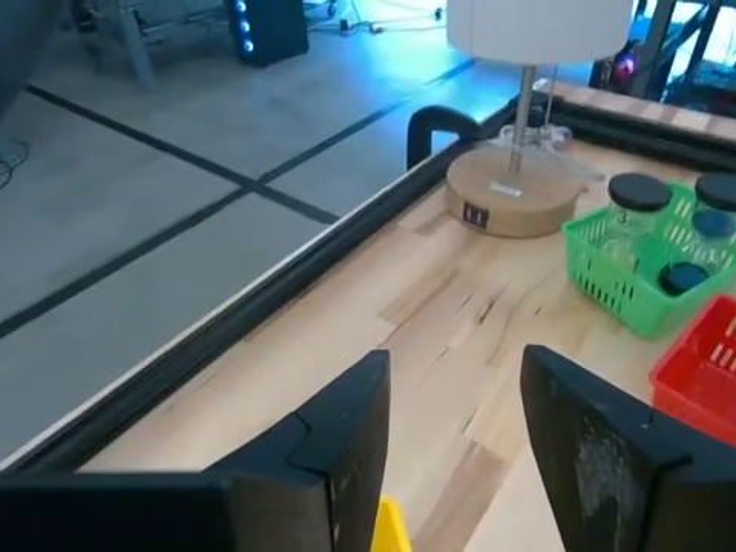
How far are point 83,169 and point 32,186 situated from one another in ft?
0.719

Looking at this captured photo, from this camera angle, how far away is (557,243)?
0.477 m

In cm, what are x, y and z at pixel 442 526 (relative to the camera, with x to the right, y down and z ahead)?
(4.3, 14.5, 28.1)

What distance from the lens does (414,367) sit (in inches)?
14.62

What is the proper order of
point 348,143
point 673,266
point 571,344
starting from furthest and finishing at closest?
point 348,143 > point 673,266 > point 571,344

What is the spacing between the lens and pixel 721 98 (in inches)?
90.96

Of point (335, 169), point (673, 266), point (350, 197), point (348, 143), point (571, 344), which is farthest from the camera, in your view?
point (348, 143)

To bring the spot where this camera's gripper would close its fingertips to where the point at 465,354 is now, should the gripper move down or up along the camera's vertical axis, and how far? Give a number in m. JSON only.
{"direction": "down", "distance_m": 0.041}

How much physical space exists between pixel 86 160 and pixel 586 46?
271.3 centimetres

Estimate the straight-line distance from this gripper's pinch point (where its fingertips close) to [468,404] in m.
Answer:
0.250

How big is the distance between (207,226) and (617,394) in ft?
6.916

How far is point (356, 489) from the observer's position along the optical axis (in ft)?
0.232

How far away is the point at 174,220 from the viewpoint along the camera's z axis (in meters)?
2.115

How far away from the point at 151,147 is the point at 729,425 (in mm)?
2820

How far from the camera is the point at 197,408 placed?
35.7 cm

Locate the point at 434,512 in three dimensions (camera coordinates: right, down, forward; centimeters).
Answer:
(4.0, 14.0, 28.8)

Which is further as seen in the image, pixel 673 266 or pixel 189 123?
pixel 189 123

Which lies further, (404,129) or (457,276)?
(404,129)

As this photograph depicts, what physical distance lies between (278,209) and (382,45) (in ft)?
7.420

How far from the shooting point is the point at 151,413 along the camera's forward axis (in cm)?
35.8

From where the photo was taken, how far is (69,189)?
7.712ft

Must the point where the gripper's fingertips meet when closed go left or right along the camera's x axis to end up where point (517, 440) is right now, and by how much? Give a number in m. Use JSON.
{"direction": "right", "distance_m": 0.078}

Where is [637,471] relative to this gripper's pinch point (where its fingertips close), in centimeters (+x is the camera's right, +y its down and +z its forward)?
(1.3, 0.4, -4.9)

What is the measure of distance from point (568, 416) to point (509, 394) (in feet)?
0.925

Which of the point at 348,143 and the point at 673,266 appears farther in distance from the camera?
the point at 348,143

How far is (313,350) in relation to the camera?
15.39 inches

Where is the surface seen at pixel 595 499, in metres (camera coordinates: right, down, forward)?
(0.034, 0.033, 0.070)
